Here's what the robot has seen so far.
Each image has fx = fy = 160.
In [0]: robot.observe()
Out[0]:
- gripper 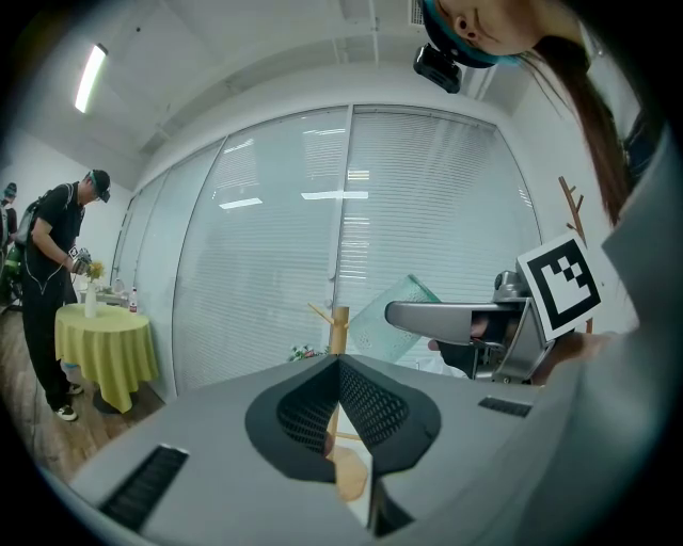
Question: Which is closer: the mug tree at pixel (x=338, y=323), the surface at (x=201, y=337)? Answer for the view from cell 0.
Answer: Looking at the mug tree at pixel (x=338, y=323) and the surface at (x=201, y=337), what sits nearer the lens is the mug tree at pixel (x=338, y=323).

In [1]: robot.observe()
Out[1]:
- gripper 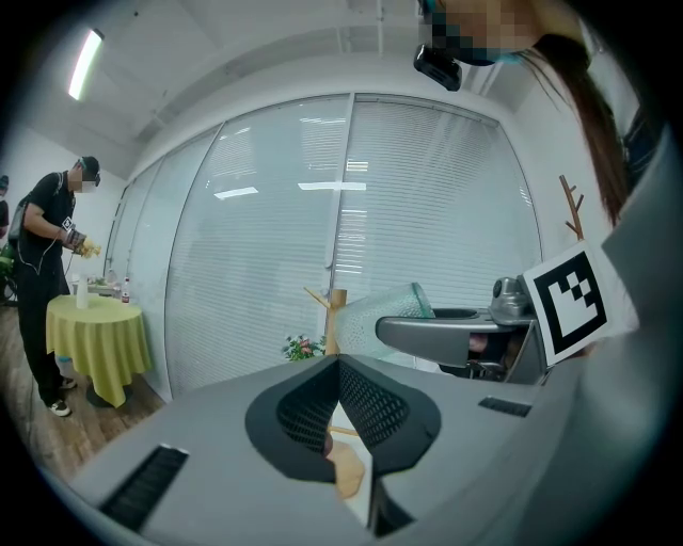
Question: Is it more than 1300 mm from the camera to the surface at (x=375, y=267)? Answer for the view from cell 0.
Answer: no

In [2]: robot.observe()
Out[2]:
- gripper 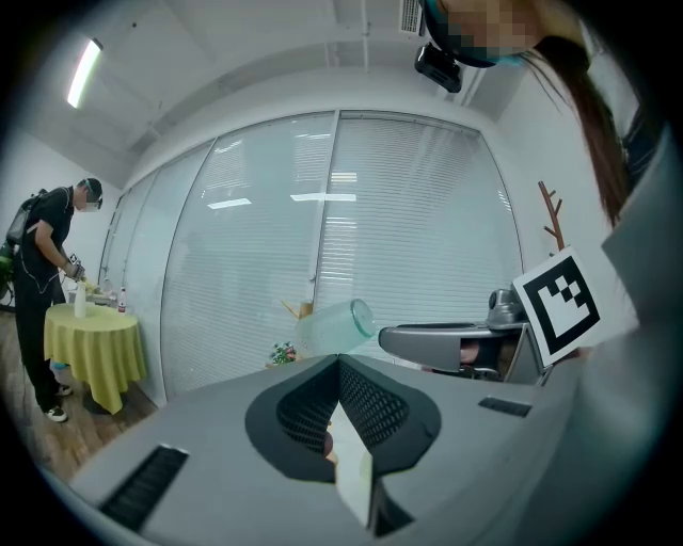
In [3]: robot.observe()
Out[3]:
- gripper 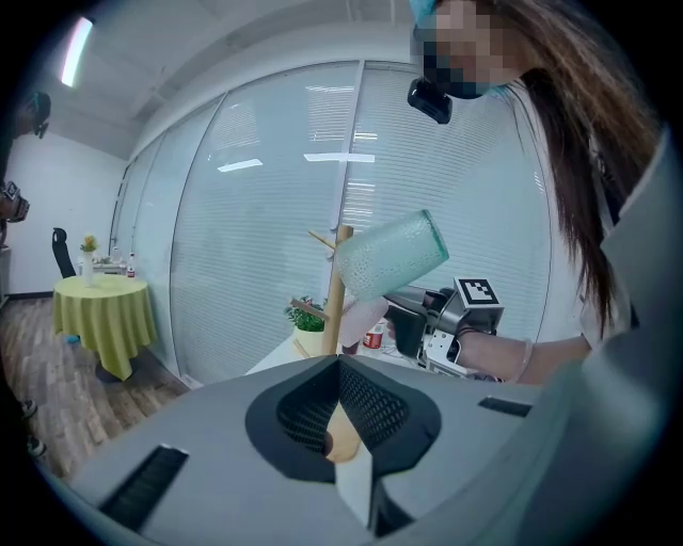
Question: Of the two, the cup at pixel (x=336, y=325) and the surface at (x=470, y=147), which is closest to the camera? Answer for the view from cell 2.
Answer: From the camera's viewpoint, the closer of the cup at pixel (x=336, y=325) and the surface at (x=470, y=147) is the cup at pixel (x=336, y=325).

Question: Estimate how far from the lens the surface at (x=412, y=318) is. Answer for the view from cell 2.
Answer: The depth at the surface at (x=412, y=318) is 630 mm.

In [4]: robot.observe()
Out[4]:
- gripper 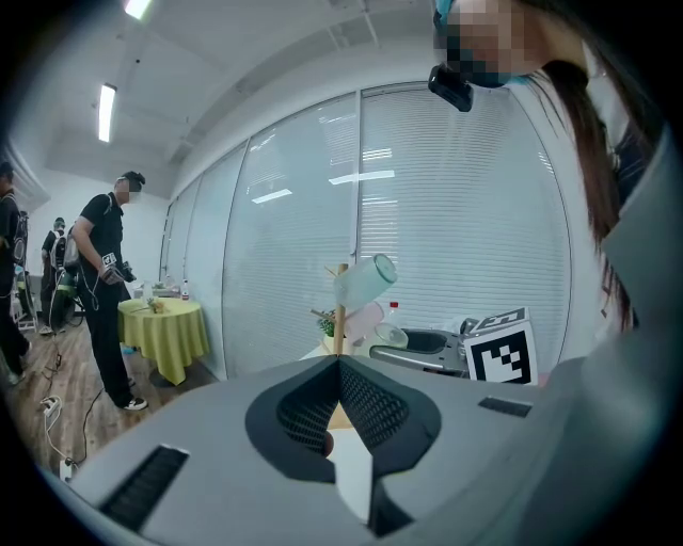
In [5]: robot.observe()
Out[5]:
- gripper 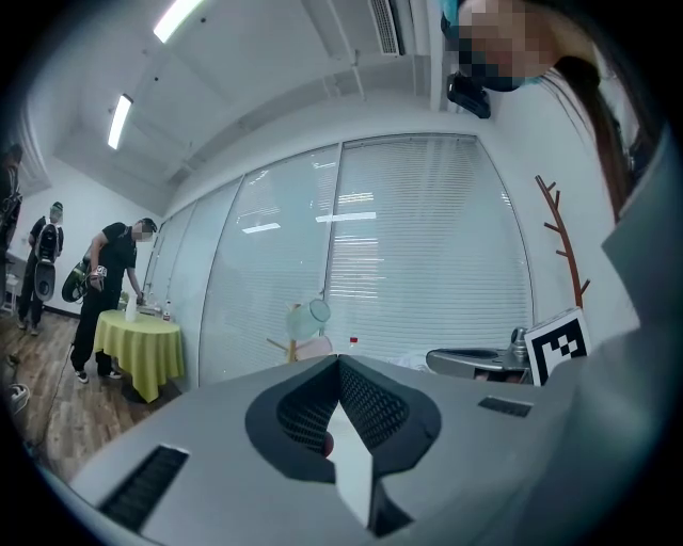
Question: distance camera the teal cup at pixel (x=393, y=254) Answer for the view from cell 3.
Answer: Along the camera's viewing axis, the teal cup at pixel (x=393, y=254) is 141 mm out.

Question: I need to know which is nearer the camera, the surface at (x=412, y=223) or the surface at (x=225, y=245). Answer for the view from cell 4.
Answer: Comparing the surface at (x=412, y=223) and the surface at (x=225, y=245), the smaller distance from the camera belongs to the surface at (x=412, y=223).

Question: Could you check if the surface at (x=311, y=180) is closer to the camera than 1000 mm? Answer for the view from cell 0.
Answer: yes

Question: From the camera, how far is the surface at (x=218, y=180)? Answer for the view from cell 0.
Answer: The surface at (x=218, y=180) appears at a camera distance of 888 mm.

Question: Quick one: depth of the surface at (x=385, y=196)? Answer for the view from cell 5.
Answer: Along the camera's viewing axis, the surface at (x=385, y=196) is 882 mm out.

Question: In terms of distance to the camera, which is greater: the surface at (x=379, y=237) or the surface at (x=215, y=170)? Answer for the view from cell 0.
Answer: Out of the surface at (x=379, y=237) and the surface at (x=215, y=170), the one further from the camera is the surface at (x=215, y=170).

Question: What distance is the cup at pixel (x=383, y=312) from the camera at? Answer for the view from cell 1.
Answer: Measured from the camera, the cup at pixel (x=383, y=312) is 148 mm away.

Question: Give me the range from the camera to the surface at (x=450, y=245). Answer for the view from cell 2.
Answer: The depth at the surface at (x=450, y=245) is 661 mm.

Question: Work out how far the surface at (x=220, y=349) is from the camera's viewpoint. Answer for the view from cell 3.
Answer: The range from the camera to the surface at (x=220, y=349) is 726 mm.

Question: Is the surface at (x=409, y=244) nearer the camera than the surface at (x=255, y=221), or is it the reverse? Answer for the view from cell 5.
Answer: Measured from the camera, the closer of the surface at (x=409, y=244) and the surface at (x=255, y=221) is the surface at (x=409, y=244).

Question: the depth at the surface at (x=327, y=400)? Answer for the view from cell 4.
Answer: The distance between the camera and the surface at (x=327, y=400) comes out to 85 mm.

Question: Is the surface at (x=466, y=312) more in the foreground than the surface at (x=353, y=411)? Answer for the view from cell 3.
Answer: no

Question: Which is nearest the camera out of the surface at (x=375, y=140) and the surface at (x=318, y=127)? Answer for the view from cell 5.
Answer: The surface at (x=375, y=140) and the surface at (x=318, y=127) differ in depth, and the closer of them is the surface at (x=375, y=140).

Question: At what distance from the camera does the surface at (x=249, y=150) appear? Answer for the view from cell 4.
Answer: Relative to the camera, the surface at (x=249, y=150) sits at a depth of 1156 mm.

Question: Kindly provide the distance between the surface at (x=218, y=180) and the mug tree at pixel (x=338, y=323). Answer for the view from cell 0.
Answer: From the surface at (x=218, y=180) to the mug tree at pixel (x=338, y=323) it is 1318 mm.

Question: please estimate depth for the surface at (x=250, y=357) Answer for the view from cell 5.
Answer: Seen from the camera, the surface at (x=250, y=357) lies at a depth of 866 mm.

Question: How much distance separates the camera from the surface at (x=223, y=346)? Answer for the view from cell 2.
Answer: The distance between the camera and the surface at (x=223, y=346) comes out to 669 mm.

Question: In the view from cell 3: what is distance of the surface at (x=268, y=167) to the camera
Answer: The depth of the surface at (x=268, y=167) is 654 mm.

